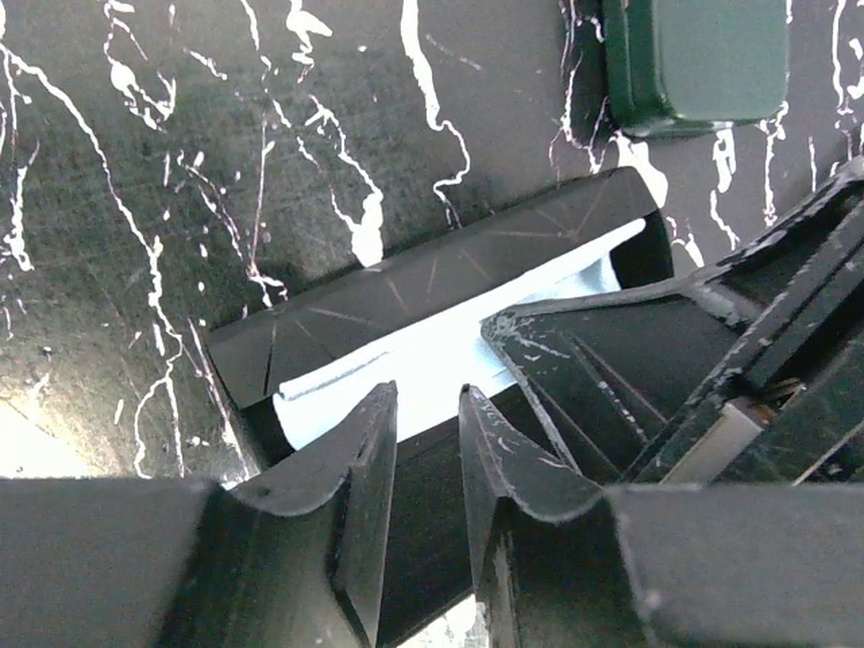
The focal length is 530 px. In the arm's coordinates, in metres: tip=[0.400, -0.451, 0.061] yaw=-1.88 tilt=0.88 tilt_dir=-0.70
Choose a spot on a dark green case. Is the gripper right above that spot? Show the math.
Dark green case: pixel (694, 66)
Where the gripper would land: (395, 382)
Error right in the image ≈ 0.112 m
Error up in the image ≈ 0.115 m
Image right, in the arm's axes = (cos(yaw), sin(yaw)) = (cos(-1.88), sin(-1.88)) = (-0.304, -0.953)
Image up, in the arm's axes = (-sin(yaw), cos(yaw)) = (0.953, -0.304)
Move = error right · image right + error up · image up = 0.112 · (-0.304, -0.953) + 0.115 · (0.953, -0.304) = (0.076, -0.142) m
Goal = tip + move = (0.400, -0.451) + (0.076, -0.142) = (0.476, -0.593) m
Length of the move = √(0.076² + (-0.142)²) = 0.161 m
Lined up (within 0.02 m)? 0.161 ≥ 0.02, so no
